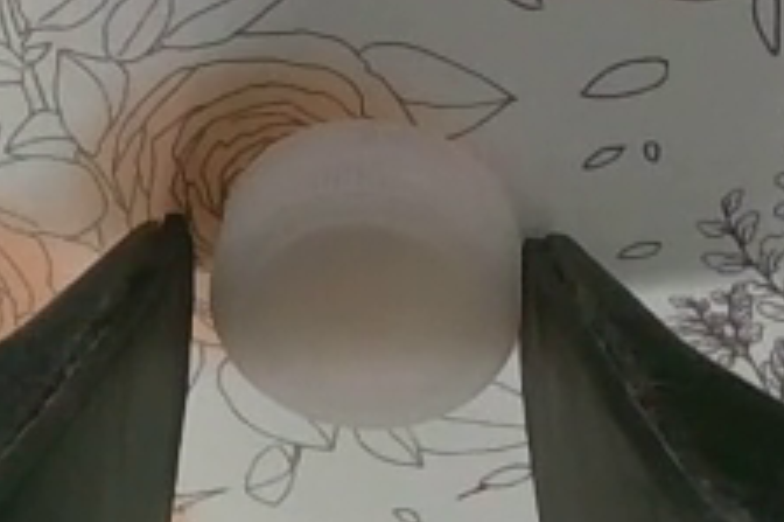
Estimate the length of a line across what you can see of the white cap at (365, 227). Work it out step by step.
Real span ≈ 3.2 cm
Edge pixels: (365, 120), (365, 425)
Span in the image = 425 - 120 = 305 px
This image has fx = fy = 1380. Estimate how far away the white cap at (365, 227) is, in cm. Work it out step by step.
Depth = focal length × real span / span in the image = 1380 × 3.2 / 305 = 14.5 cm
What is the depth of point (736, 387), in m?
0.099
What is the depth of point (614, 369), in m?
0.103
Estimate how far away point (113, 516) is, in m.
0.102
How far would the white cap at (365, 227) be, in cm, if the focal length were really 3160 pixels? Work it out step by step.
Depth = focal length × real span / span in the image = 3160 × 3.2 / 305 = 33.2 cm
